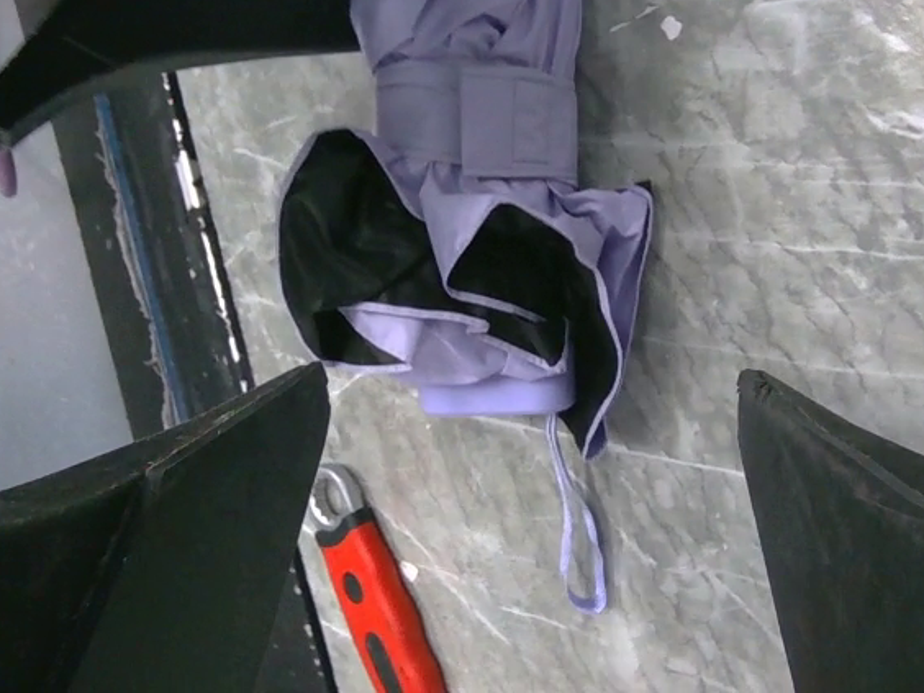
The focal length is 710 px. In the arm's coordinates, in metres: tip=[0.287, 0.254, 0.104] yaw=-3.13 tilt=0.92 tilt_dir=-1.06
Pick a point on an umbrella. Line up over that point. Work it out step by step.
Umbrella: pixel (462, 266)
Where the gripper would land: (695, 330)
Error right in the picture ≈ -0.042 m
Error up in the picture ≈ 0.021 m
Picture right, in the arm's axes = (cos(yaw), sin(yaw)) = (cos(-3.13), sin(-3.13)) = (-1.000, -0.012)
Picture up, in the arm's axes = (-sin(yaw), cos(yaw)) = (0.012, -1.000)
Move = error right * picture right + error up * picture up = -0.042 * (-1.000, -0.012) + 0.021 * (0.012, -1.000) = (0.042, -0.020) m
Goal = tip + move = (0.287, 0.254) + (0.042, -0.020) = (0.329, 0.234) m
Distance to move = sqrt(0.042^2 + (-0.020)^2) = 0.047 m
Lined up to begin with (within 0.02 m)? 0.047 >= 0.02, so no
